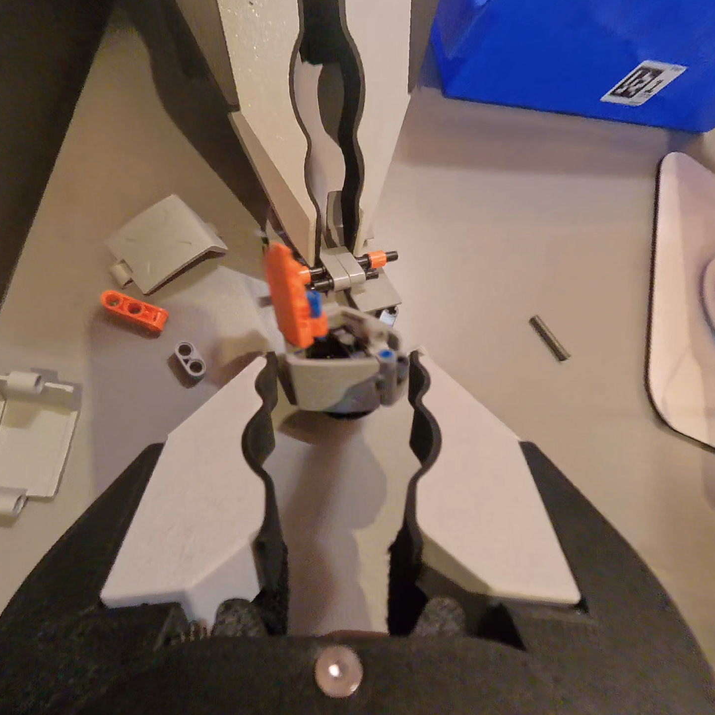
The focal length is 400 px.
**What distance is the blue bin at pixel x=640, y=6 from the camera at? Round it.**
22 centimetres

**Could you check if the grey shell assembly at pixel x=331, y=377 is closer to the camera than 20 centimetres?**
yes

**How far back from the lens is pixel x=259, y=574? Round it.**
7 centimetres

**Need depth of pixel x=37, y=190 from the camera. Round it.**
16 centimetres

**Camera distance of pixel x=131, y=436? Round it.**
15 centimetres

